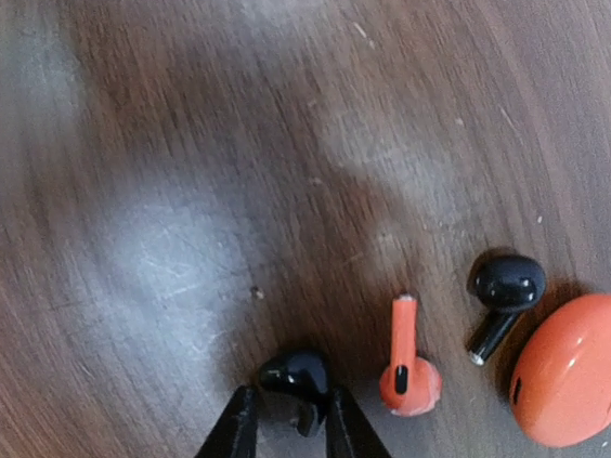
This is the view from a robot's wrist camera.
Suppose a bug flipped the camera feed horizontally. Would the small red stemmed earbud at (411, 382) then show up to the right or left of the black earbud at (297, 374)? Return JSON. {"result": "left"}
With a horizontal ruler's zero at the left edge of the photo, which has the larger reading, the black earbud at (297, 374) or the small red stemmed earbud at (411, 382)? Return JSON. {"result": "the small red stemmed earbud"}
